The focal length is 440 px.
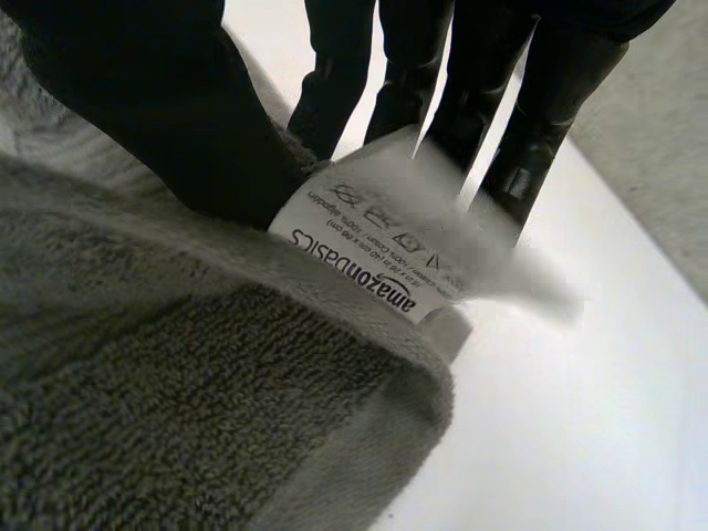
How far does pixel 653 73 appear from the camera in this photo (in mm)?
461

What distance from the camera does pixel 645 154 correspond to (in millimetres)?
489

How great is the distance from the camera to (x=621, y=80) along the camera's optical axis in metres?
0.479

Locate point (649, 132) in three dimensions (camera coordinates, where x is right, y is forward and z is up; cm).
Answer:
(33.4, 48.0, 14.4)

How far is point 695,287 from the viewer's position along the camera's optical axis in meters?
0.503

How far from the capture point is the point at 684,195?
481 millimetres

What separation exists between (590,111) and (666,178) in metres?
0.114

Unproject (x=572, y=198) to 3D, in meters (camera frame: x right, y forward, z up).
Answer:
(0.229, 0.447, 0.065)

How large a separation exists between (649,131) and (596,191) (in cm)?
8.6

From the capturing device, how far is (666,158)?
18.89 inches

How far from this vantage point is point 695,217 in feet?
1.583

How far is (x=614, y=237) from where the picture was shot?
1.492ft

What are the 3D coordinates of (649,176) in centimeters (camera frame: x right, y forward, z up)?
(34.3, 49.4, 9.8)

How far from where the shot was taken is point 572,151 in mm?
513
